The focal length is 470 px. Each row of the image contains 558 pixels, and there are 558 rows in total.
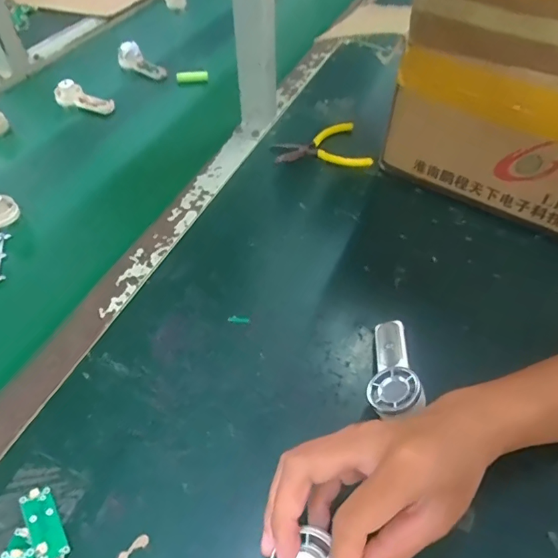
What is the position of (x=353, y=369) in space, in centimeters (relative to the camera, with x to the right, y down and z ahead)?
(6.3, 7.7, 39.4)

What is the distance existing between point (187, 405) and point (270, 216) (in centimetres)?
23.9

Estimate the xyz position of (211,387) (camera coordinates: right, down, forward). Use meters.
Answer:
(-0.056, 0.089, 0.385)

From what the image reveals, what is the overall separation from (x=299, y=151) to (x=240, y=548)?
43.3 centimetres

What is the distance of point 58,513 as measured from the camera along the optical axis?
31.6 cm

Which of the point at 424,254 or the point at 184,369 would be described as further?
the point at 424,254

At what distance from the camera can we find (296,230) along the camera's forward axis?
0.518 meters

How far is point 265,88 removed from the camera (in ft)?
1.969

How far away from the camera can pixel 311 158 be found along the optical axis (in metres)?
0.581

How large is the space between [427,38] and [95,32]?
26.10 inches

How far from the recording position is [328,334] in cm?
42.0

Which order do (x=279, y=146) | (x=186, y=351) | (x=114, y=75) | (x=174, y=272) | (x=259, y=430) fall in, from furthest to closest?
(x=114, y=75)
(x=279, y=146)
(x=174, y=272)
(x=186, y=351)
(x=259, y=430)

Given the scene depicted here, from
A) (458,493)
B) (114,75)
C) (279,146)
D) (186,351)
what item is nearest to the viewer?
(458,493)

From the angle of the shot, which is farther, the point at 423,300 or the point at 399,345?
the point at 423,300

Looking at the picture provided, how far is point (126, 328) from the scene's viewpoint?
419 mm

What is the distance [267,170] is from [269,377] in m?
0.289

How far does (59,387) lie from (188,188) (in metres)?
0.267

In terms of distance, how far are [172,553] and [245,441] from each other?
87 mm

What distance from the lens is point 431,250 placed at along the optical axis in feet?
1.629

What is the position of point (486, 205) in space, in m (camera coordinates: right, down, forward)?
(0.229, -0.081, 0.516)

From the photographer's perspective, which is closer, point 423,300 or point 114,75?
point 423,300

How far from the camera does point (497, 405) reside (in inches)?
11.78

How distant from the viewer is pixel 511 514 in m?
0.316
